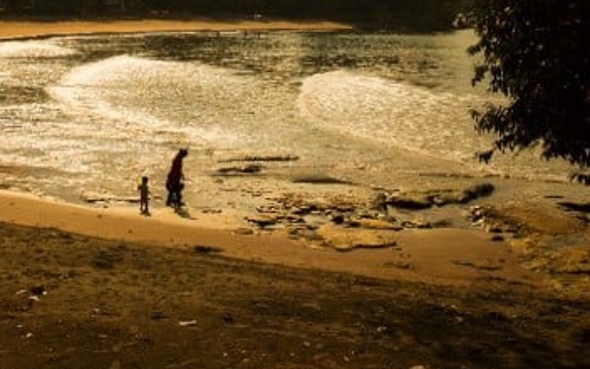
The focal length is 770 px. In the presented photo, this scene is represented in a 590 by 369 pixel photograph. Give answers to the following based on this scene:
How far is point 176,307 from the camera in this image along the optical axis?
33.6 feet

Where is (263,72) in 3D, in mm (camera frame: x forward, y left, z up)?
(61054, 2522, 8935)

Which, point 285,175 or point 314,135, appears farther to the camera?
point 314,135

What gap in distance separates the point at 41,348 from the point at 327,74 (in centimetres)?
5457

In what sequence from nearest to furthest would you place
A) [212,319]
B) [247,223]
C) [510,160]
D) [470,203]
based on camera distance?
[212,319] → [247,223] → [470,203] → [510,160]

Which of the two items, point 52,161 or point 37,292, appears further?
point 52,161

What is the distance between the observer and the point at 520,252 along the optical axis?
19.1m

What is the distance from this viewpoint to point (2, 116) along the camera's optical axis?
34.2m

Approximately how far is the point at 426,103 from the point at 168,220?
102 feet

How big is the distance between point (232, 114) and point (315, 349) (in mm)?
30425

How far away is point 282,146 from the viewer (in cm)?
3129

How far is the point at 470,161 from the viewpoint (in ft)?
100

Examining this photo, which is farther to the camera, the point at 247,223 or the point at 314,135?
the point at 314,135

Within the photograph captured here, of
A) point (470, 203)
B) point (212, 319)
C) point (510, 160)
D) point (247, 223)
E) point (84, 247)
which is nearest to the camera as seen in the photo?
point (212, 319)

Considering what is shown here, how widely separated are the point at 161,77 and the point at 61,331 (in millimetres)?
46195

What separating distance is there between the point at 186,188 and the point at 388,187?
6.60 metres

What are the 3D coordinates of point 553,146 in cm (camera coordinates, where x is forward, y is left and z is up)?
(1207, -390, 60)

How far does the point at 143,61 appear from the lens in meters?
65.5

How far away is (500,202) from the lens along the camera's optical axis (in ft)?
78.5

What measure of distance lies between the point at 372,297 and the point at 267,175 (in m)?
14.3

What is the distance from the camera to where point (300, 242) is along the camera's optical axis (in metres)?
18.5

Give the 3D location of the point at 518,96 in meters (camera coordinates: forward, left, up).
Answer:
(11.80, -3.33, 1.34)

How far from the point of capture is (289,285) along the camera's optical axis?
12285mm
